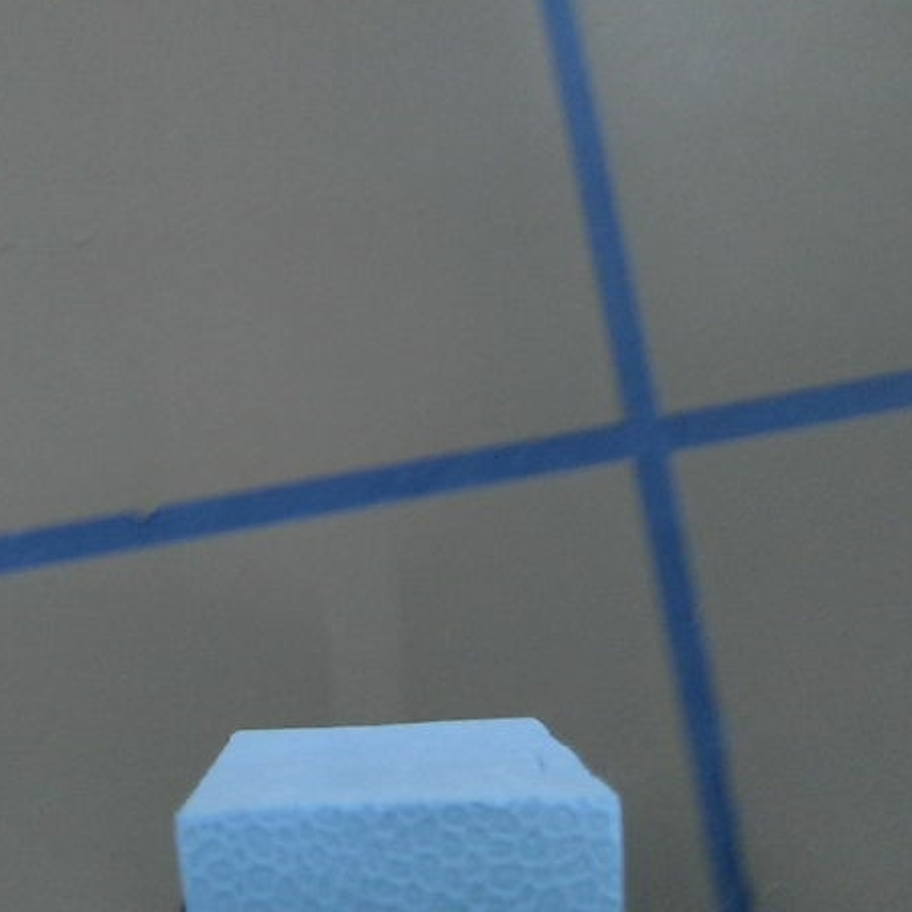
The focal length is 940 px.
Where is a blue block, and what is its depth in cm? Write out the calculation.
Location: (479, 815)
Edge pixels: (177, 815), (619, 815)
Size in pixels = 619 − 177 = 442 px
Physical size ≈ 6.6 cm
Distance = focal length × physical size ÷ size in pixels = 940 × 6.6 ÷ 442 = 14.0 cm
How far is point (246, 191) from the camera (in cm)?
26.9
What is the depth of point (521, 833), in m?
0.14
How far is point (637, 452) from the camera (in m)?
0.26
